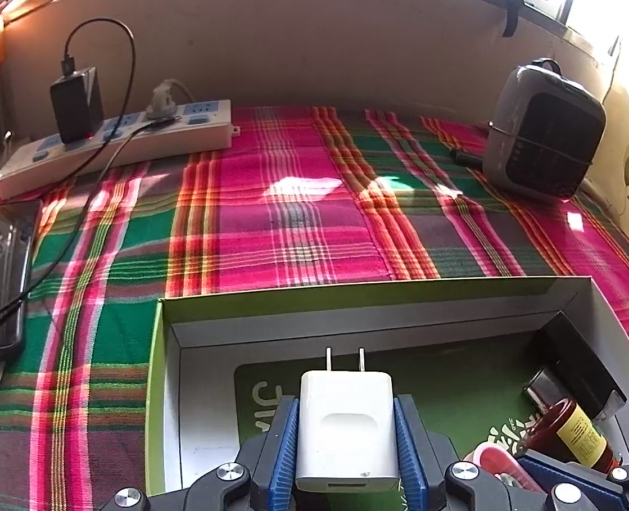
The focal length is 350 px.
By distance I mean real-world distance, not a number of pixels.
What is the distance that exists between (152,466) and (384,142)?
0.338 m

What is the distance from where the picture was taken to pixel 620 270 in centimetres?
24.7

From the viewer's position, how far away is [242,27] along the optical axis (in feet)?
1.154

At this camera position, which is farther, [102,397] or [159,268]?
[159,268]

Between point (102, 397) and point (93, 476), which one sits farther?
point (102, 397)

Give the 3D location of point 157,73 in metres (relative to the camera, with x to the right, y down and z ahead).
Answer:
(-0.202, -0.240, 0.368)

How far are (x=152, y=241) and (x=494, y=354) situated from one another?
20.8 cm

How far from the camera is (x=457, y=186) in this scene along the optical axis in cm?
29.4

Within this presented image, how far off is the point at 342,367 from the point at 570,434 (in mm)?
107

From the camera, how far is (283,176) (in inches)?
10.60

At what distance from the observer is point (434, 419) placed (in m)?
0.132

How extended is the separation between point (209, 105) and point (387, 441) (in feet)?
1.094

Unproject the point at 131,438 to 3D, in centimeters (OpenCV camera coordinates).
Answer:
(-7.9, 7.2, 11.6)

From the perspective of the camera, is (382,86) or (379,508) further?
(382,86)

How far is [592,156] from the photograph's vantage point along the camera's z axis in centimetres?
25.3

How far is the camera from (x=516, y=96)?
247 mm

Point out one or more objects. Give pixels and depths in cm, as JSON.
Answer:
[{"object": "white charger", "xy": [345, 427], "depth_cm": 9.6}, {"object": "power strip", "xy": [166, 141], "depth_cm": 27.4}, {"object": "grey heater", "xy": [546, 131], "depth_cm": 24.9}, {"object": "box", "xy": [361, 295], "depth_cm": 14.4}]

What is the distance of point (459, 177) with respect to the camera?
309mm
